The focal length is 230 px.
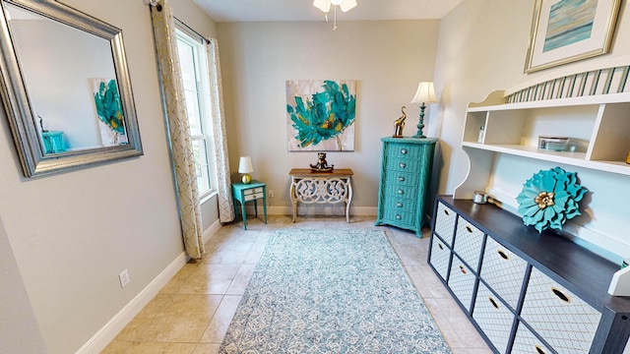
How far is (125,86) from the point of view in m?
1.55

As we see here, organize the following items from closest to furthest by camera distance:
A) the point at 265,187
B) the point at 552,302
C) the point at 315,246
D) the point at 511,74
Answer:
the point at 552,302 → the point at 511,74 → the point at 315,246 → the point at 265,187

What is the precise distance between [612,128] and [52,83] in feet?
8.56

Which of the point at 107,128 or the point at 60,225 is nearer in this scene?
the point at 60,225

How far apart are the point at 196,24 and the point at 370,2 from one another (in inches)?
73.3

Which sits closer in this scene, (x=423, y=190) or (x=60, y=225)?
(x=60, y=225)

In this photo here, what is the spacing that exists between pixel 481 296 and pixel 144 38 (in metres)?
2.98

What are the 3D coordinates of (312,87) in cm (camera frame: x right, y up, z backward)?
(-3, 120, -307)

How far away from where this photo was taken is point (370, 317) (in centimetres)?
165

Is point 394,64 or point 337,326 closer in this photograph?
point 337,326

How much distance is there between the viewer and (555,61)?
1405 mm

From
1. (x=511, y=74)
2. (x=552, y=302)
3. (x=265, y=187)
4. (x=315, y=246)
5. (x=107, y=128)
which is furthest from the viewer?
(x=265, y=187)

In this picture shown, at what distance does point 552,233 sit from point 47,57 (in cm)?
287

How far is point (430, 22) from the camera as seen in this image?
2850 mm

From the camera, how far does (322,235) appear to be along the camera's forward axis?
2.86 metres

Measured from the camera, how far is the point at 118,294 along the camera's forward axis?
5.07 ft

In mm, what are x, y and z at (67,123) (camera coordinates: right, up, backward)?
(-1305, 283, -1220)

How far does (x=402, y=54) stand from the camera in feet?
9.71

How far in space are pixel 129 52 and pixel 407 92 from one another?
2906mm

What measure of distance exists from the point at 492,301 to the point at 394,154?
172 cm

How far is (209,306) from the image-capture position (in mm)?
1751

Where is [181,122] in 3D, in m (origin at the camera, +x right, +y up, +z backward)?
(-1.16, 0.47, -2.00)

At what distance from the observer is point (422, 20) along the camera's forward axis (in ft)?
9.34
